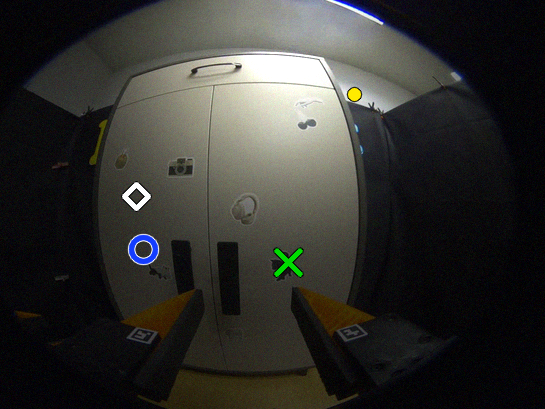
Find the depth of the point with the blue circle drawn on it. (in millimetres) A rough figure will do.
Around 264 mm
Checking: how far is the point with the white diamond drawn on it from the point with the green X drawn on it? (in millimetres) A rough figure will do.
Around 306 mm
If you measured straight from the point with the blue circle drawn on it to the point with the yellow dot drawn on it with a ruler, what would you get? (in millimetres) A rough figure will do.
Around 1408 mm
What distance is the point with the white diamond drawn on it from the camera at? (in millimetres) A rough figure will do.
Around 264 mm
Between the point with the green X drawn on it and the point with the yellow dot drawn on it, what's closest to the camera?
The point with the green X drawn on it
